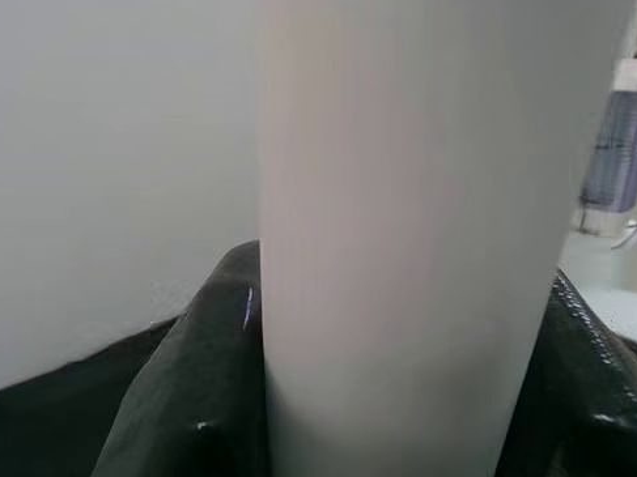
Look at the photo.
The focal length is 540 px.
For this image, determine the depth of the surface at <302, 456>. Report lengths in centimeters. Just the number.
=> 6.4
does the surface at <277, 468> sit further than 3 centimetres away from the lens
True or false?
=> true
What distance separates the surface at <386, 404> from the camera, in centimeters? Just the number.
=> 5.8
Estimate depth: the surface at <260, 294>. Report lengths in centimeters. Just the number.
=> 6.7
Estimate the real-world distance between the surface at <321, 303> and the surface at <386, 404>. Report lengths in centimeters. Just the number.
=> 1.3
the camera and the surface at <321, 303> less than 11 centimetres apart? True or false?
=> true
